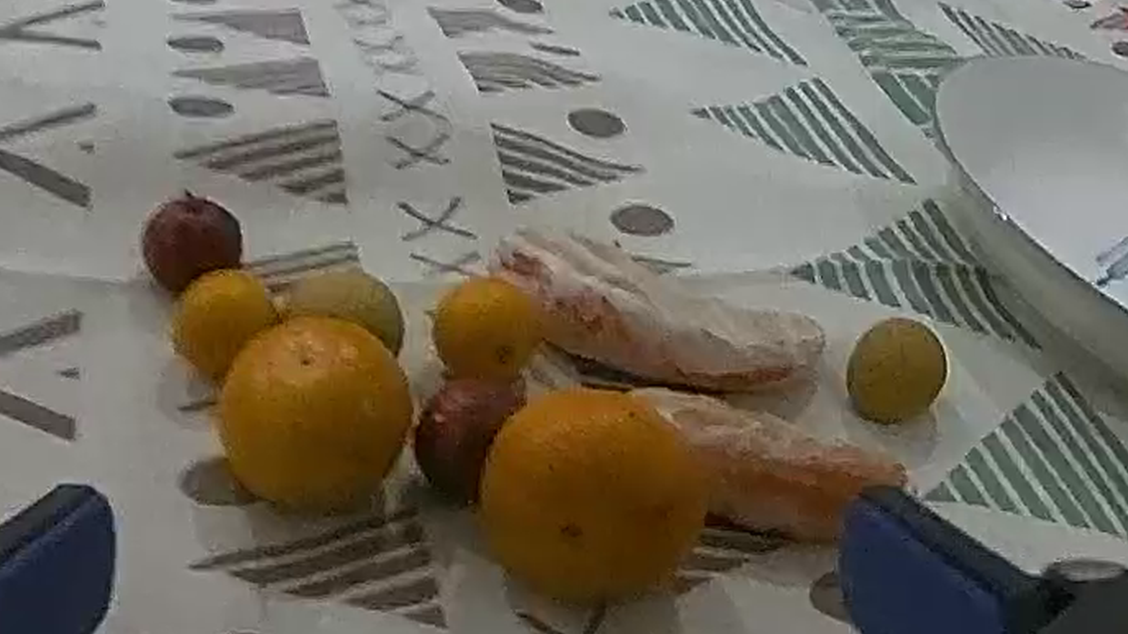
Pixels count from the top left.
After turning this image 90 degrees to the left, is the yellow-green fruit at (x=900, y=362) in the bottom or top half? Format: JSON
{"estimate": "top"}
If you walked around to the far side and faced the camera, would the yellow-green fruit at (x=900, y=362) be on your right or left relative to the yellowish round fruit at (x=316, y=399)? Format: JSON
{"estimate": "left"}
